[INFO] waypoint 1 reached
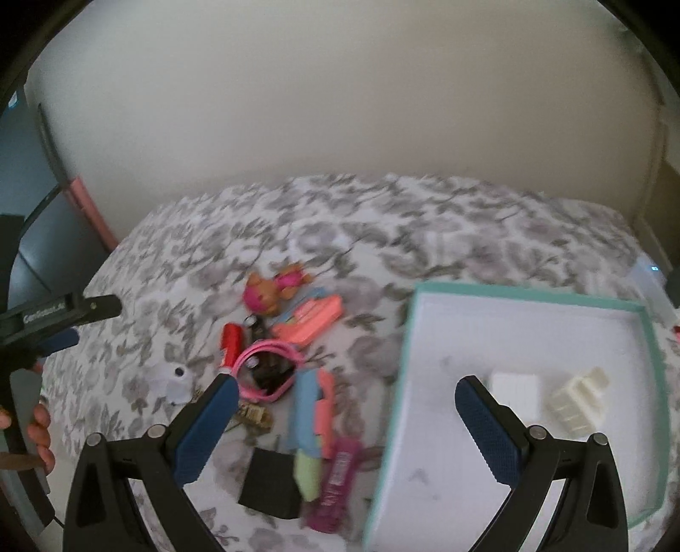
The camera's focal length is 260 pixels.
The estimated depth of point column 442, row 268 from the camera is 26.9 cm.
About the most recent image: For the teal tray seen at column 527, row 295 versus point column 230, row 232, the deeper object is point column 230, row 232.
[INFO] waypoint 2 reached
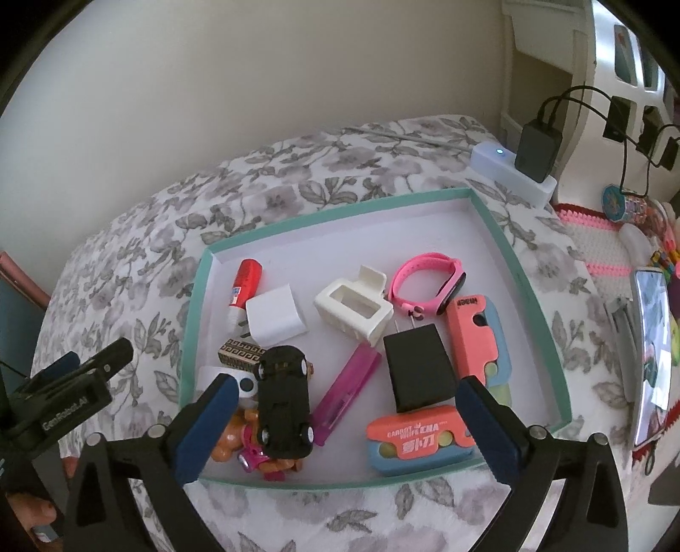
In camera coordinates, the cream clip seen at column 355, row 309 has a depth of 19.4 cm.
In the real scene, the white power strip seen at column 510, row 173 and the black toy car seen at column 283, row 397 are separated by 32.8 cm, point to point.
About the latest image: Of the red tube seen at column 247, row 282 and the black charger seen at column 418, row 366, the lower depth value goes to the black charger.
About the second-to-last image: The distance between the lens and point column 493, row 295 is 21.3 cm.
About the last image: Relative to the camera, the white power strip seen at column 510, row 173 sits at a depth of 23.8 cm.
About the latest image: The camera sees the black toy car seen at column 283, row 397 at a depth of 15.1 cm.
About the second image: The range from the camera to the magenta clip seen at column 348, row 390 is 17.5 cm.
